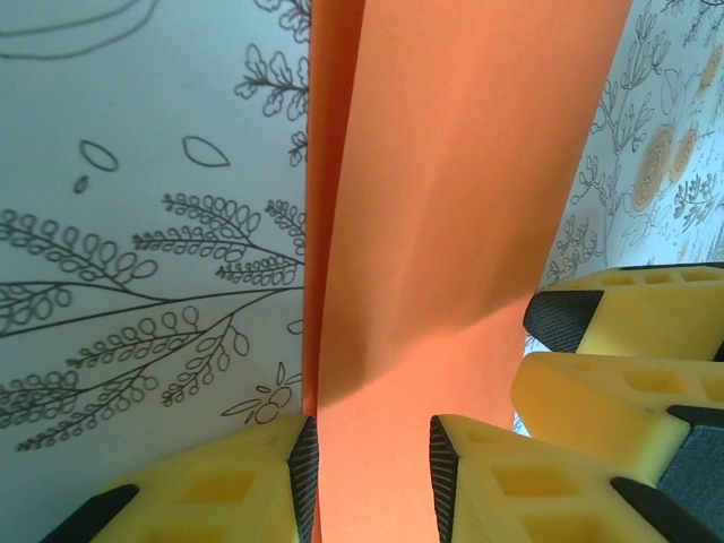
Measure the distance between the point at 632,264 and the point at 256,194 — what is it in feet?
0.71

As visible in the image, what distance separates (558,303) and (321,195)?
10.5 centimetres

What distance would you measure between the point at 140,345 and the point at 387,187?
0.05 meters

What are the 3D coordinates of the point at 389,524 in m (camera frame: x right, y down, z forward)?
(0.007, 0.077, 0.134)

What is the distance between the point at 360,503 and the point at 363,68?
107 mm

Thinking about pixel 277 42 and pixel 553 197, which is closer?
pixel 277 42

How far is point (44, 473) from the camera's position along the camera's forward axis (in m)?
0.06

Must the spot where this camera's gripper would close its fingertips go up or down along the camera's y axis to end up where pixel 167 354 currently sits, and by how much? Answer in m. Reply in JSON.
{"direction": "up", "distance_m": 0.022}

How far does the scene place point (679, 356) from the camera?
140 mm

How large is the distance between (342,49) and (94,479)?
77 millimetres

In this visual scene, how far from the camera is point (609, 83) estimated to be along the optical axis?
0.14 meters

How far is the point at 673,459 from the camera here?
80 mm

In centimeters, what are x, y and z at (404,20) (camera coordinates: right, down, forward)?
(0.7, -4.3, 7.5)

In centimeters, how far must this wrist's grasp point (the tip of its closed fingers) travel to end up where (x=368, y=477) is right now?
3.1

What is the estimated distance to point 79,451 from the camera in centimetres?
6.4

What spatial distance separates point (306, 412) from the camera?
3.71 inches

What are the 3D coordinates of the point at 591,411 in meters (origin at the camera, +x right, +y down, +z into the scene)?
(0.048, 0.030, 0.093)

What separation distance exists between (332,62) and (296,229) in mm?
27

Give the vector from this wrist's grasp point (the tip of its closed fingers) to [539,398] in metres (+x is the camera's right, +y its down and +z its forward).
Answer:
(0.041, -0.003, 0.014)

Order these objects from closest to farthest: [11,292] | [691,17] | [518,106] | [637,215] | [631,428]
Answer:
1. [11,292]
2. [631,428]
3. [518,106]
4. [691,17]
5. [637,215]

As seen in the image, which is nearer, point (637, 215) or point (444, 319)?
point (444, 319)

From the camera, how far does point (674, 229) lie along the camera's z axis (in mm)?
256

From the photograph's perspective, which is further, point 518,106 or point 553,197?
point 553,197

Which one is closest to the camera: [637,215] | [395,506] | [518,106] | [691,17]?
[518,106]

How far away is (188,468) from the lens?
7.0 cm

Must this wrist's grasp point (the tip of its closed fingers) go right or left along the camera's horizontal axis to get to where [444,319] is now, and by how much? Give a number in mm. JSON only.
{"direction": "right", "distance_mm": 19}

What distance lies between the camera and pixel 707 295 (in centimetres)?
13.3
